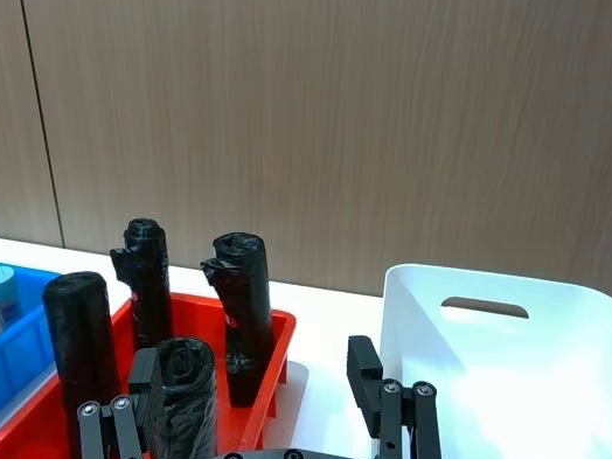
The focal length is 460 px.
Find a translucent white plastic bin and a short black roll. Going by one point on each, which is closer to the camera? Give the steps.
Translucent white plastic bin: at (527, 386), depth ≈ 45.0 cm
Short black roll: at (75, 299), depth ≈ 32.4 cm
Depths: 32.4 < 45.0
Answer: short black roll
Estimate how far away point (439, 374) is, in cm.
47.3
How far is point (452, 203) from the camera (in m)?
0.555
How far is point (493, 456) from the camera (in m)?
0.387
